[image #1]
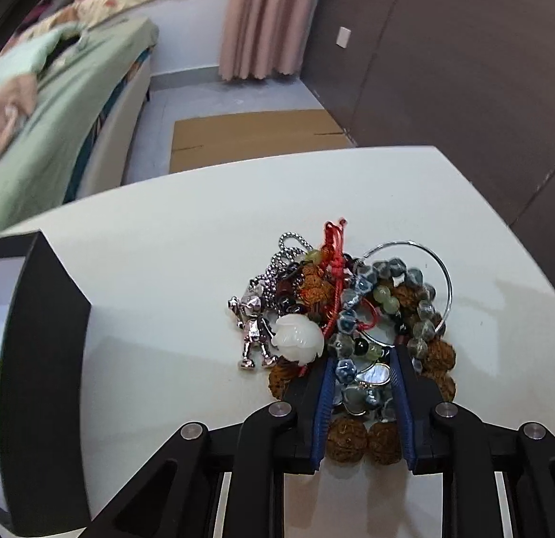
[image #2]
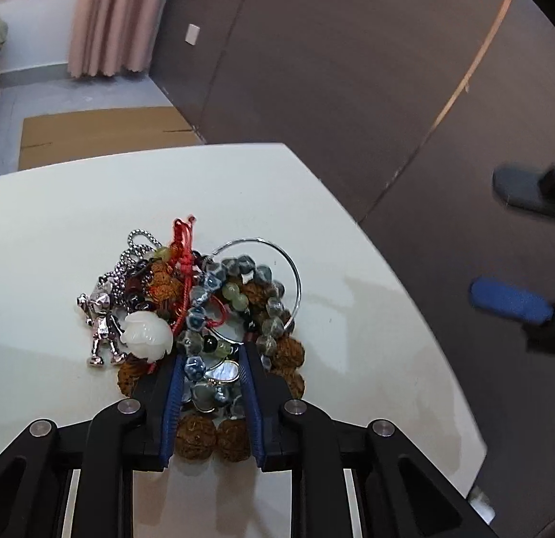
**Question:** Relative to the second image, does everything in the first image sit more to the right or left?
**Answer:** right

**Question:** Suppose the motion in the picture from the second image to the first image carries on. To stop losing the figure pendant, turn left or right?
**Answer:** right

